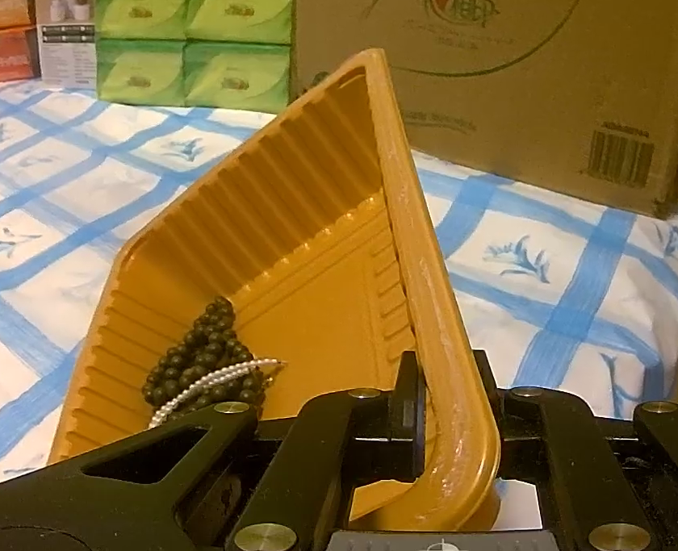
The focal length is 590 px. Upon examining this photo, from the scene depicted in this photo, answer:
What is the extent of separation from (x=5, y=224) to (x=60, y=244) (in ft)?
0.247

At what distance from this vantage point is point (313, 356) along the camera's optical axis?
0.257 m

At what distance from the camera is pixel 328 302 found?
278mm

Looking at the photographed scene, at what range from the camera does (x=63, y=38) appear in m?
0.705

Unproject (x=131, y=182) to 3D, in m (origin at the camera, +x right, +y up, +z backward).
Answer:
(-0.190, 0.079, -0.521)

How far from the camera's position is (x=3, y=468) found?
0.272 metres

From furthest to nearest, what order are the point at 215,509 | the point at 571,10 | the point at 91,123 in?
the point at 91,123 → the point at 571,10 → the point at 215,509

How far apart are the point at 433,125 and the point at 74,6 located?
50.2 centimetres

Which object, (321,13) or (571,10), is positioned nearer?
(571,10)

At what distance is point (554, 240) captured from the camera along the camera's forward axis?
44.1cm

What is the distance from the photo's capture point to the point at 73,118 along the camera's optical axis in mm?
648

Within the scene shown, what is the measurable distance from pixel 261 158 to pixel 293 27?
13.25 inches

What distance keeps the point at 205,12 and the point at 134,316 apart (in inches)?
16.68

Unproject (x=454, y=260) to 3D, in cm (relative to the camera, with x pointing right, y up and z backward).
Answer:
(8.2, 1.1, -42.5)

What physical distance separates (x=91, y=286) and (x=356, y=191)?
20.8cm

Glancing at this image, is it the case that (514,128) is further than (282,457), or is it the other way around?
(514,128)

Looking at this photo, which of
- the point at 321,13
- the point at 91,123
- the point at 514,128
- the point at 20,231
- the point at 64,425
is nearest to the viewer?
the point at 64,425

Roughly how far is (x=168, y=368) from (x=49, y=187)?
0.305 meters

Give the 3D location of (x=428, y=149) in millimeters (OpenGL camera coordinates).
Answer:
(85, 120, -562)

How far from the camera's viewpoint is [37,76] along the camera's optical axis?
801 millimetres

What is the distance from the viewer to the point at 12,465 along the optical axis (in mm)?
274

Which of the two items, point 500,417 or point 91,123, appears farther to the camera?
point 91,123

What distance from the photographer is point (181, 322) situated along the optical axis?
0.354 meters
